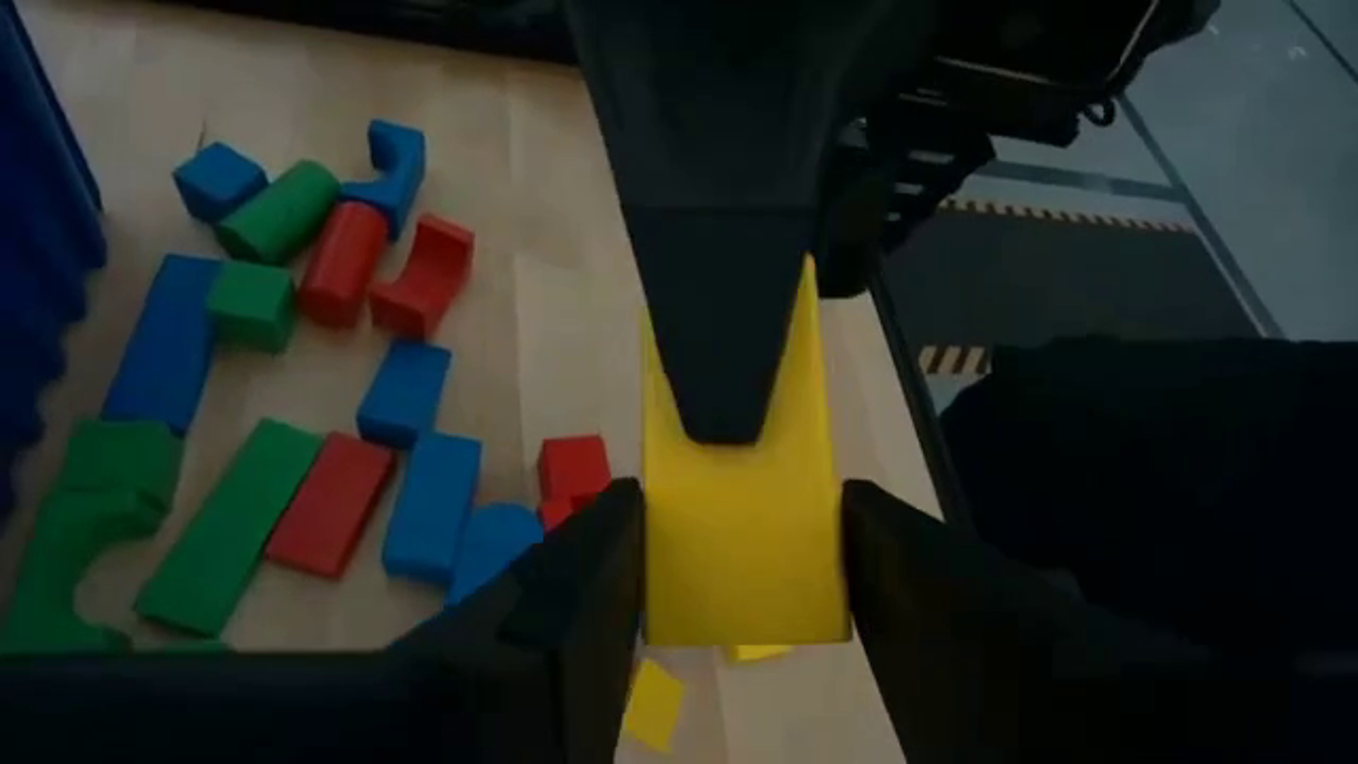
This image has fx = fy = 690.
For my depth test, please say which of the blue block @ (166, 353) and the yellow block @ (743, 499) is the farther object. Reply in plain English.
Of the blue block @ (166, 353) and the yellow block @ (743, 499), the one farther from the camera is the blue block.

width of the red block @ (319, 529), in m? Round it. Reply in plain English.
To grasp the red block @ (319, 529), the gripper must open about 0.03 m.

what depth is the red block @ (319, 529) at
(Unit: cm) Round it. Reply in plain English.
The red block @ (319, 529) has a depth from the camera of 30 cm.

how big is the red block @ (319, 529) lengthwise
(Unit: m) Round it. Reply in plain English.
The actual length of the red block @ (319, 529) is close to 0.06 m.

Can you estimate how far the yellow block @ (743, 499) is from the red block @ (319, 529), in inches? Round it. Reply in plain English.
The direct distance between the red block @ (319, 529) and the yellow block @ (743, 499) works out to 10 in.

